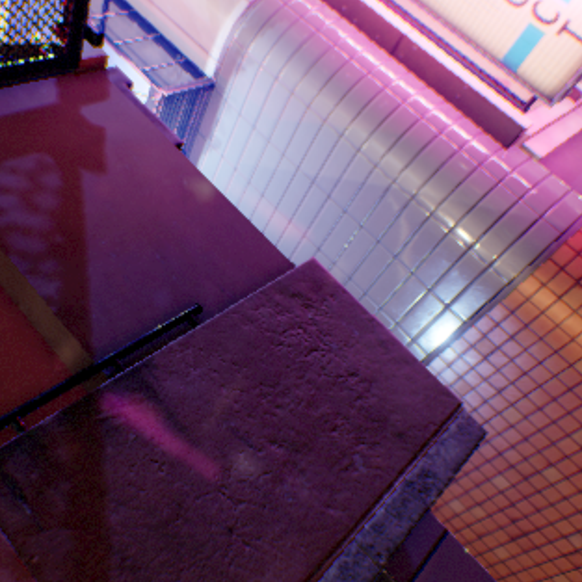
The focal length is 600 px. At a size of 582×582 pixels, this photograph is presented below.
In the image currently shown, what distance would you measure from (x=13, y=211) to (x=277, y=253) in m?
1.40

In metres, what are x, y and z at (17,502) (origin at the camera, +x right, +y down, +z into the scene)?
(-0.92, 0.71, 1.87)

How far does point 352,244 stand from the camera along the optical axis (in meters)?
7.66

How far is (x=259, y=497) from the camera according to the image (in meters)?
2.26

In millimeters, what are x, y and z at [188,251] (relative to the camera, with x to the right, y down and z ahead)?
(-547, -201, 3060)

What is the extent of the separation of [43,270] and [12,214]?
1.19ft

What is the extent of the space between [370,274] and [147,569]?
19.8ft

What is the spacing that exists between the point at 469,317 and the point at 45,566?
5981 millimetres

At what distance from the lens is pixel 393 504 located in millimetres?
2524

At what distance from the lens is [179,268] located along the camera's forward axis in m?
2.96

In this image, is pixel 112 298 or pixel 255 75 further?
pixel 255 75

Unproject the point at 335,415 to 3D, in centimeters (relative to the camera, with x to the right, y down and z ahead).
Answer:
(18, 55, 265)

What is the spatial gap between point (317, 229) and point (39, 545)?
6.39m

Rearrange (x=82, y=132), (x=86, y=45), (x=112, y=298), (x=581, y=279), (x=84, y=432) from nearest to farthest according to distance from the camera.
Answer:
(x=84, y=432) → (x=112, y=298) → (x=82, y=132) → (x=86, y=45) → (x=581, y=279)

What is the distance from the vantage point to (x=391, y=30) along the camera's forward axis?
7.22 m

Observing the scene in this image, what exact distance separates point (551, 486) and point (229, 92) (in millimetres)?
6254

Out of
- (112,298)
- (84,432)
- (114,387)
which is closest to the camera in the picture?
(84,432)

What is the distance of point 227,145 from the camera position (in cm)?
827

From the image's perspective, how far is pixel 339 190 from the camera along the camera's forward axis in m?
7.45

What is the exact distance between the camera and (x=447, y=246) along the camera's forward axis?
22.6ft

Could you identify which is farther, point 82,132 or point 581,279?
point 581,279

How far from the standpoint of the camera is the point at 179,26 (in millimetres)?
7951

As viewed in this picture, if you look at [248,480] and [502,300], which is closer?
[248,480]
